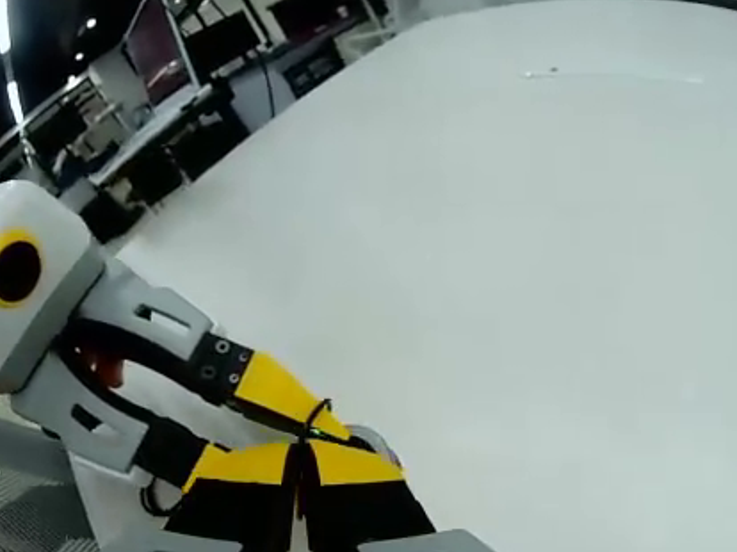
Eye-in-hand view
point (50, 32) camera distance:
86.5 in
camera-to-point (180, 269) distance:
13.4 in
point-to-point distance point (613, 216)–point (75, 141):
140.7 in
